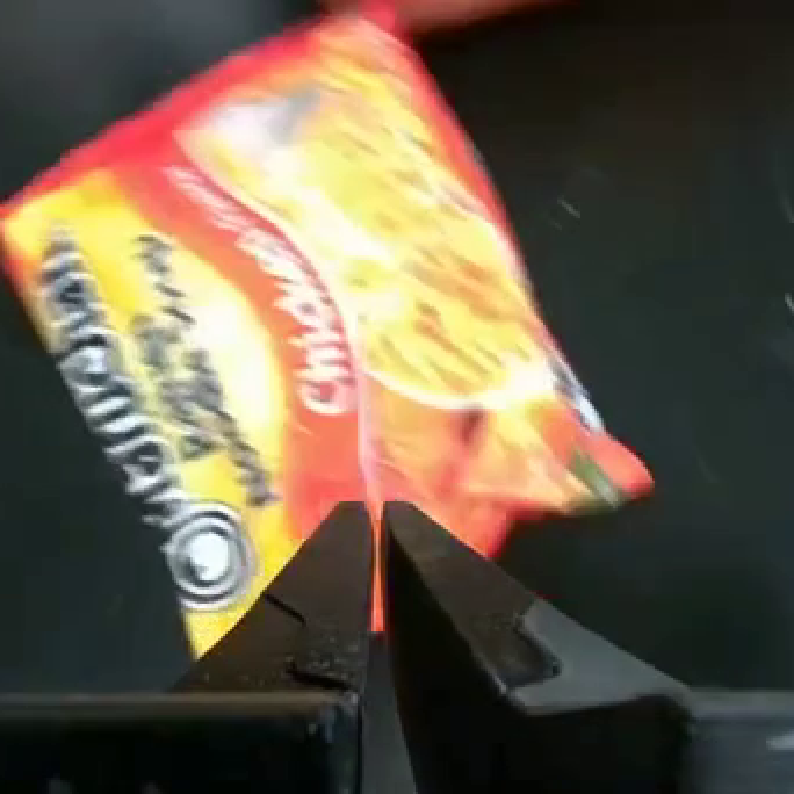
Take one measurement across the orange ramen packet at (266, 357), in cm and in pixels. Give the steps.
Physical size ~ 10.3 cm
Edge pixels: (101, 440), (509, 238)
Size in pixels = sqrt((509 - 101)**2 + (440 - 238)**2) = 455 px
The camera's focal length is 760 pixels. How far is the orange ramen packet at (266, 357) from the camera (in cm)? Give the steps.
Distance from the camera = focal length * physical size / size in pixels = 760 * 10.3 / 455 = 17.2 cm
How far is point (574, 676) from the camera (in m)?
0.061
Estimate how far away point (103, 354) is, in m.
0.176
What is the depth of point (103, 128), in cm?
23.7
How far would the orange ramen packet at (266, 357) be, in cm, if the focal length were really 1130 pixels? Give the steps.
Distance from the camera = focal length * physical size / size in pixels = 1130 * 10.3 / 455 = 25.6 cm
